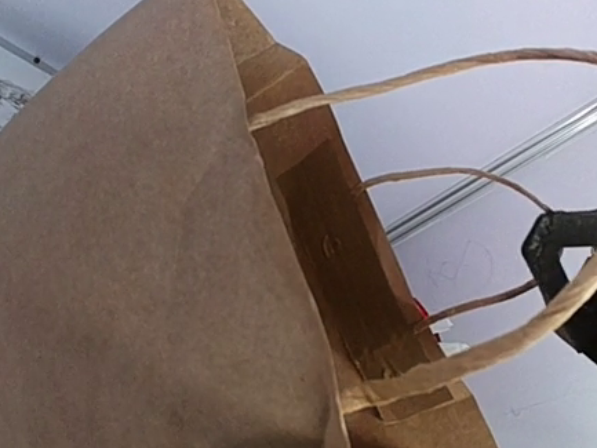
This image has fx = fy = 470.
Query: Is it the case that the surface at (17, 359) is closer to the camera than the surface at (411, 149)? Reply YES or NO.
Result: YES.
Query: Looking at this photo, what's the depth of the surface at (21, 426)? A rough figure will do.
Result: The camera is separated from the surface at (21, 426) by 12cm.
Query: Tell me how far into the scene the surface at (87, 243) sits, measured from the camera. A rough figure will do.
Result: The depth of the surface at (87, 243) is 13cm.
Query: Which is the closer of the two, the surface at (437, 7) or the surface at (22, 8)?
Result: For the surface at (437, 7) versus the surface at (22, 8), closer to the camera is the surface at (22, 8).
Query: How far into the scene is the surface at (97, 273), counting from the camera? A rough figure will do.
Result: The photo places the surface at (97, 273) at a depth of 12cm.
